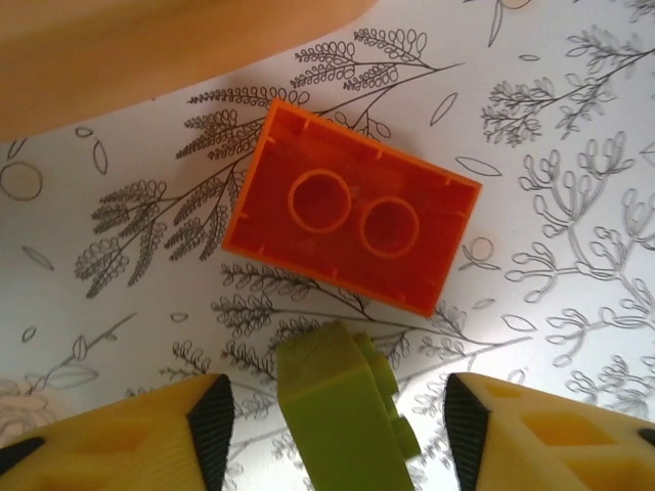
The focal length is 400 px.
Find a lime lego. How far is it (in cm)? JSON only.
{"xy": [330, 394], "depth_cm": 7.7}
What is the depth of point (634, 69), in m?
0.113
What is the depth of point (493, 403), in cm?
7.3
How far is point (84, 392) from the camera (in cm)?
10.1
